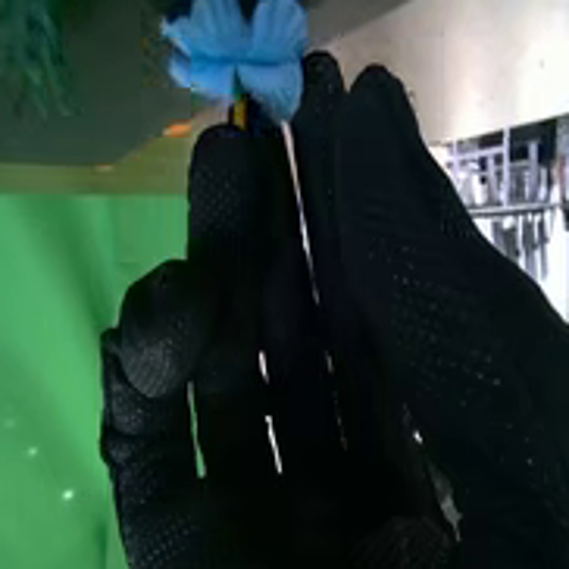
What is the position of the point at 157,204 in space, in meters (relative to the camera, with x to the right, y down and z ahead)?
(-0.486, -0.172, 1.367)

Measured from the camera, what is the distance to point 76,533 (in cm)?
115.4

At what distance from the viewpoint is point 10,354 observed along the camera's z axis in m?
1.02

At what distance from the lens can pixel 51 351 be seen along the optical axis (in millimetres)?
1096

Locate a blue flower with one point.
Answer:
[242, 48]

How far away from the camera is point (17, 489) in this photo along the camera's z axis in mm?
1035

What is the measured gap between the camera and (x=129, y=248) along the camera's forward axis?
1280 millimetres

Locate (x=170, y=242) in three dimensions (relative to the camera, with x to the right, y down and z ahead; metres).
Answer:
(-0.452, -0.094, 1.413)

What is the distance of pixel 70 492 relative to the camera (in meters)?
1.14

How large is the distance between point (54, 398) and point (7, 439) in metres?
0.13

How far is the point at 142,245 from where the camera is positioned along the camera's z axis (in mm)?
1316

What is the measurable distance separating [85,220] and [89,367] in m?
0.27

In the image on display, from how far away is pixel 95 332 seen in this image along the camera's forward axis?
1.19m

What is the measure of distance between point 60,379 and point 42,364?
0.06 m
